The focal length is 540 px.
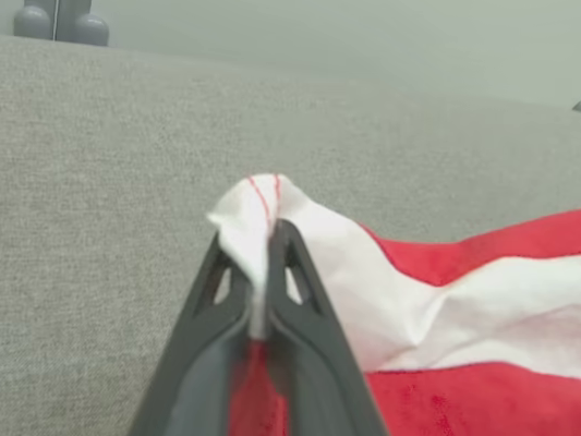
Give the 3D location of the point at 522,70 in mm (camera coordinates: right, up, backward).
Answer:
(394, 252, -941)

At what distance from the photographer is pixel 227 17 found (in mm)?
664

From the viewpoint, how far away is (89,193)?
230 millimetres

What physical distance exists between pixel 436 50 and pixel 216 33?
14.02 inches

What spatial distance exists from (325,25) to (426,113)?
0.35 m

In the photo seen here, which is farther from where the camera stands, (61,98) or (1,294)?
(61,98)

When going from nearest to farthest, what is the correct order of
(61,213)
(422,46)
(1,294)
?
(1,294), (61,213), (422,46)

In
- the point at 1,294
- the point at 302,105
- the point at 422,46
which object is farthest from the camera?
the point at 422,46

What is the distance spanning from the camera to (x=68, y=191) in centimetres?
22.6

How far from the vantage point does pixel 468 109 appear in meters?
0.48

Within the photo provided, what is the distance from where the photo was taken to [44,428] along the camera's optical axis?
15.8cm

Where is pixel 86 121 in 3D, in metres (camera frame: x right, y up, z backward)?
(-0.105, 0.050, -0.266)

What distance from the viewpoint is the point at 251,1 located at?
660 mm

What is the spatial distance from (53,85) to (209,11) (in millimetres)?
412

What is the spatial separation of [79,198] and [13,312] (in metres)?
0.06

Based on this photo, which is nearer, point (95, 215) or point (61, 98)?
point (95, 215)

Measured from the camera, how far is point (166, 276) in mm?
215

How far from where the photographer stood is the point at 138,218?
231 millimetres

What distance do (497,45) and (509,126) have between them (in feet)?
1.51

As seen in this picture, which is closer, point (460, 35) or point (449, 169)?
point (449, 169)

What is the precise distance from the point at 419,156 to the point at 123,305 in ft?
0.79

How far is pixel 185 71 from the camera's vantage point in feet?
1.15

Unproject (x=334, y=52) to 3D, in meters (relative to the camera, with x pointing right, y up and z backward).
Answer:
(0.061, 0.236, -0.767)
